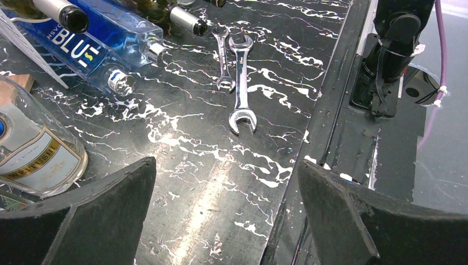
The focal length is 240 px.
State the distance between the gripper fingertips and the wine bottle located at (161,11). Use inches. The gap is 15.9 in.
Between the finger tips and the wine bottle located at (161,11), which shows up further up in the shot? In the shot, the wine bottle located at (161,11) appears further up.
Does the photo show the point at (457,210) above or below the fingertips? In the photo, the point at (457,210) is below the fingertips.
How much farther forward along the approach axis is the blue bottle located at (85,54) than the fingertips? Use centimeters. 22.7 cm.
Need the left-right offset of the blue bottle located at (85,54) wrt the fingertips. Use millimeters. 208 mm to the left, more or less.
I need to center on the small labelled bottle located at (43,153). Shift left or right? Left, I think.
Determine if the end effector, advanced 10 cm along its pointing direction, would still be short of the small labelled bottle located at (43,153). No.
